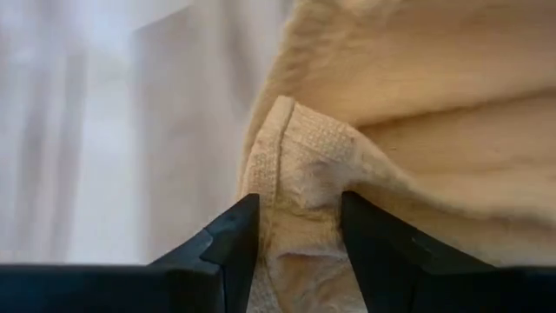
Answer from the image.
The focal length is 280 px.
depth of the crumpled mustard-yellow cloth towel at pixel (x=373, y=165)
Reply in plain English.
Maybe 9.6 cm.

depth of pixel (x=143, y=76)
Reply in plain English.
Maybe 15.2 cm.

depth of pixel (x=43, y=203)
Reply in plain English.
Maybe 15.8 cm.

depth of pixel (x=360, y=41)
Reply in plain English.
Maybe 11.2 cm.

